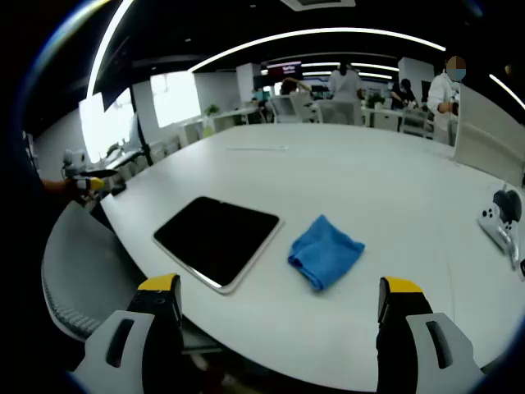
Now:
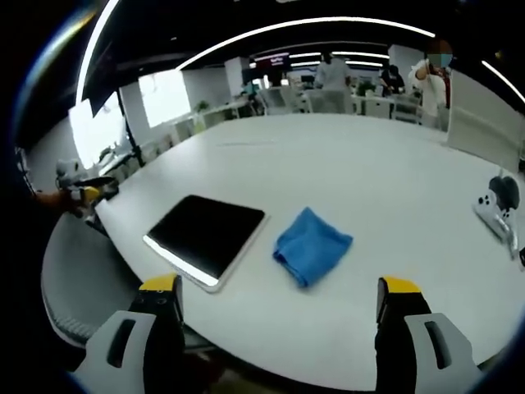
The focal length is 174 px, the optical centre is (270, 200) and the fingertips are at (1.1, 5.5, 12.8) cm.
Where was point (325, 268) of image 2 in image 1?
[339, 273]
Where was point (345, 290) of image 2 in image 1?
[357, 295]
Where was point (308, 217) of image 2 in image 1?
[322, 224]
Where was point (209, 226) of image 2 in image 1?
[222, 228]
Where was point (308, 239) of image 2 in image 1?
[323, 245]
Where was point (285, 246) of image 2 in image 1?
[301, 251]
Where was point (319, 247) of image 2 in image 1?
[334, 253]
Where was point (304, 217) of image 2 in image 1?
[319, 224]
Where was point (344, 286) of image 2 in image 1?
[356, 291]
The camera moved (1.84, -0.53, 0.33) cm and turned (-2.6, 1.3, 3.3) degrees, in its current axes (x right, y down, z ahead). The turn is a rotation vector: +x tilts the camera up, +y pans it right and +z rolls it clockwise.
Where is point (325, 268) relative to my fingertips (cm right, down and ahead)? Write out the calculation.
In image 1: (339, 273)
Lens distortion: too large to triangulate
Depth: about 18.9 cm
Right of the camera: about 6.5 cm
Down from the camera: about 8.1 cm
Offset = (right, down, depth) - fingertips = (6.5, 8.1, 18.9) - (1.1, 5.5, 12.8) = (5.4, 2.6, 6.1) cm
Between the fingers? no
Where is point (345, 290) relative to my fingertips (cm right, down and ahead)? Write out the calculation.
In image 1: (357, 295)
Lens distortion: too large to triangulate
Depth: about 16.9 cm
Right of the camera: about 8.7 cm
Down from the camera: about 10.5 cm
Offset = (right, down, depth) - fingertips = (8.7, 10.5, 16.9) - (1.1, 5.5, 12.8) = (7.6, 5.0, 4.1) cm
Between the fingers? no
